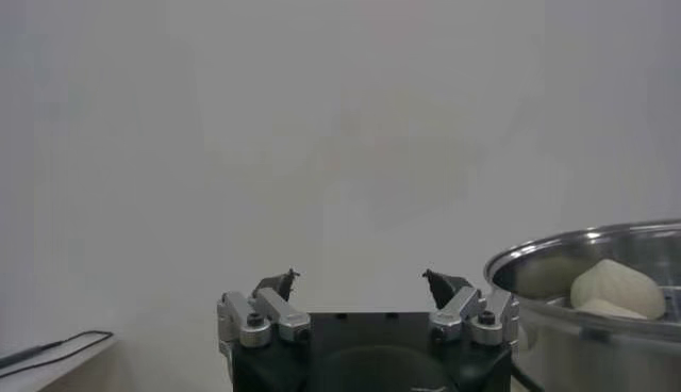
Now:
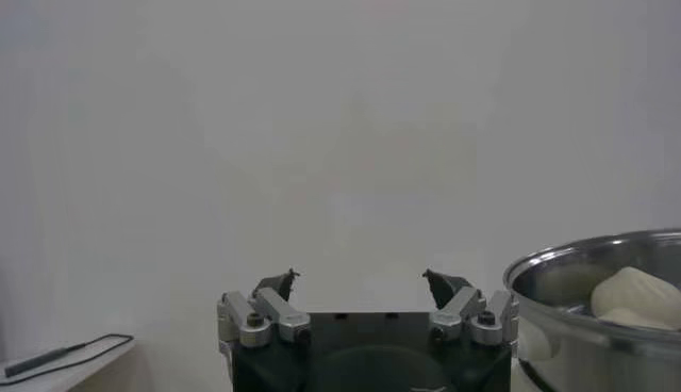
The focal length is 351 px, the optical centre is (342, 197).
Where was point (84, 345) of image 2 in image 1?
[61, 343]
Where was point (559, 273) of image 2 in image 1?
[539, 265]
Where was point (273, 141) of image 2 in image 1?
[257, 133]
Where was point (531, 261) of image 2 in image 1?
[512, 254]
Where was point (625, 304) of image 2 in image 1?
[602, 295]
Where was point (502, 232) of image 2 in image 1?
[486, 226]
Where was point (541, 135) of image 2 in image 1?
[524, 130]
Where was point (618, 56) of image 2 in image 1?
[599, 53]
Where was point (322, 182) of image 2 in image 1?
[307, 176]
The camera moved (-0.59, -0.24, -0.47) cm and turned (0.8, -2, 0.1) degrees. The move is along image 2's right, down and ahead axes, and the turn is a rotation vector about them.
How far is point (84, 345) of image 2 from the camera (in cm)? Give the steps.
Match in image 1: (61, 343)
Lens distortion: small
Corrected for the turn = (61, 343) rotated by (-0.8, 2, -0.1) degrees = (79, 345)
Shift in x = 79 - 84 = -5 px, too small to triangulate
Depth: about 64.2 cm
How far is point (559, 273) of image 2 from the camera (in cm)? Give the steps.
Match in image 1: (539, 265)
Lens distortion: small
Corrected for the turn = (539, 265) rotated by (-0.8, 2, -0.1) degrees = (556, 271)
Shift in x = 556 - 559 = -3 px, too small to triangulate
Depth: about 40.1 cm
